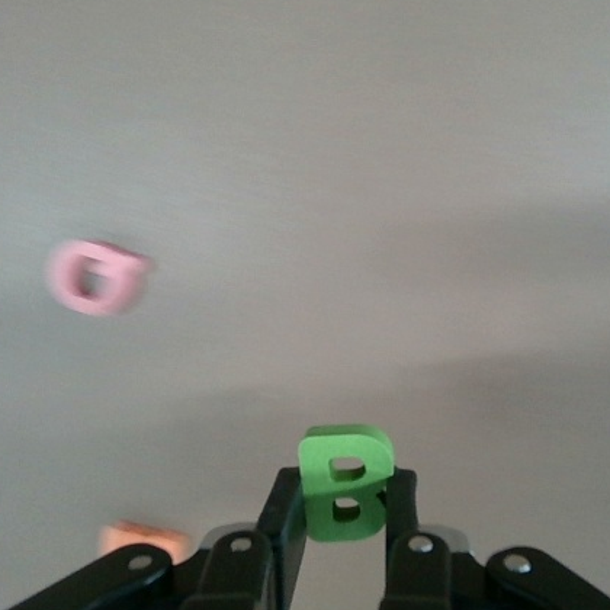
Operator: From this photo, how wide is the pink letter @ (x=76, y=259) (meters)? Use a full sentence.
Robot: Side to side, the width of the pink letter @ (x=76, y=259) is about 0.04 meters.
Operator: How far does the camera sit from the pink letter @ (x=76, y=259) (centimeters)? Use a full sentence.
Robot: The pink letter @ (x=76, y=259) is at a depth of 25 centimeters.
